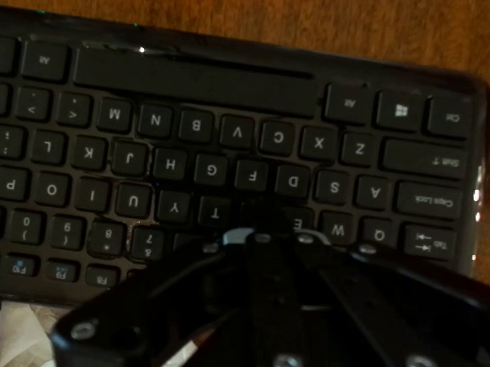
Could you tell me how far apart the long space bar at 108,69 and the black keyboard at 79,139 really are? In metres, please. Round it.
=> 0.03 metres
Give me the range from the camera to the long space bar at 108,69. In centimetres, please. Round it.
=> 17 centimetres
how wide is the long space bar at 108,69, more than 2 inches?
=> No
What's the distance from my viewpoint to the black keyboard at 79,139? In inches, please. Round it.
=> 7 inches
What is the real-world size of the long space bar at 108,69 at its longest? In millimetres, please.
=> 111 millimetres
